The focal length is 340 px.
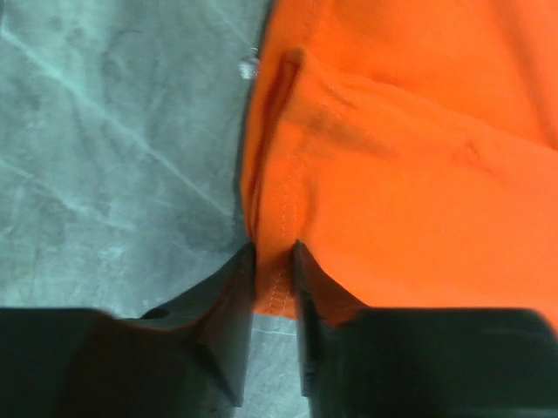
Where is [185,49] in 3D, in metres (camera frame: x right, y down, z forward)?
(-0.033, -0.052, 0.112)

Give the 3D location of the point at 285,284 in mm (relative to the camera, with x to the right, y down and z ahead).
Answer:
(0, 34, 151)

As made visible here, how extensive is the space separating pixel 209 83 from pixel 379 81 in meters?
0.061

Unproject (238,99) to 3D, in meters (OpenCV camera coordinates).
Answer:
(-0.017, -0.038, 0.122)

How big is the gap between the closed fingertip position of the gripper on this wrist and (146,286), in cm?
5.8

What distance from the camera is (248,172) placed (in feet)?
0.433

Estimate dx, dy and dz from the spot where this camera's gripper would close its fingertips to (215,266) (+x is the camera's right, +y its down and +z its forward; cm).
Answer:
(-2.6, 0.8, 0.2)

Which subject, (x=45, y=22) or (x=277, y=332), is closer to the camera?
(x=45, y=22)

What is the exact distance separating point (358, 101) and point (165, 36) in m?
0.068

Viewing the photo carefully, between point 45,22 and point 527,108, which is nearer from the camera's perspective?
point 45,22

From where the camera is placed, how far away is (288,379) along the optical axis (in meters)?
0.195

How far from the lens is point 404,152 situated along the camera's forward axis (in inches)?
5.40

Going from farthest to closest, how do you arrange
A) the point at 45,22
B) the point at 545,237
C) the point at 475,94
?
the point at 545,237
the point at 475,94
the point at 45,22

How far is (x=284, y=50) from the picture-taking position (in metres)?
0.115

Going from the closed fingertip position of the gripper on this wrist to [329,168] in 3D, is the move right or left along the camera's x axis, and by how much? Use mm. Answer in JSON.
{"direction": "right", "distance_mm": 23}

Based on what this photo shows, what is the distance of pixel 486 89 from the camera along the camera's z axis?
135 millimetres

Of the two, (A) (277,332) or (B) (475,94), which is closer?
(B) (475,94)

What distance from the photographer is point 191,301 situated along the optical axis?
8.3 centimetres

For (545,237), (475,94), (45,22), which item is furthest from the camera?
(545,237)

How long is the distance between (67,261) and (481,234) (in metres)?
0.186

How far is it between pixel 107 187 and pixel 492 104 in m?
0.154

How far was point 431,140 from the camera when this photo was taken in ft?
0.444

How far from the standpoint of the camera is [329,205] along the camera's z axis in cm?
14.4

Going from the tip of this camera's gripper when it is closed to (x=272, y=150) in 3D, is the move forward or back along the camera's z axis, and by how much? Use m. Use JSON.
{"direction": "back", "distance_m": 0.021}

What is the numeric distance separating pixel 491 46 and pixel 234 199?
0.374 feet

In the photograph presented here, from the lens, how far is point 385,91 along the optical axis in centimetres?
12.5

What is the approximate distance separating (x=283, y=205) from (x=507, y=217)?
4.37 inches
